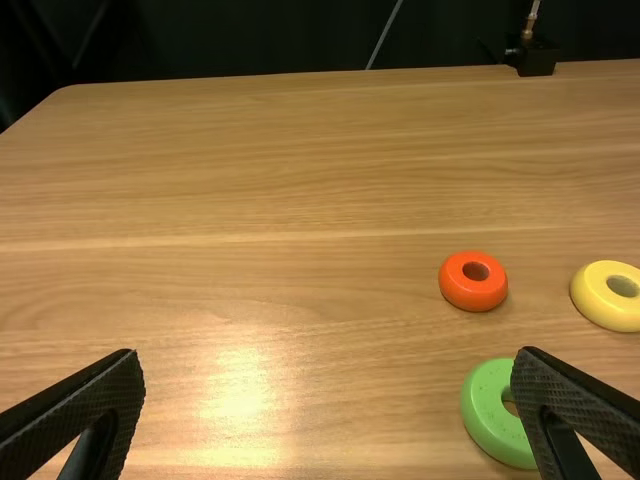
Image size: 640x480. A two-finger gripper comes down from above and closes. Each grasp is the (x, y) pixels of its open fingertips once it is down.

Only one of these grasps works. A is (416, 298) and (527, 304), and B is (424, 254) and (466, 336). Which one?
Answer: A

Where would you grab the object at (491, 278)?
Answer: [[422, 273], [521, 305]]

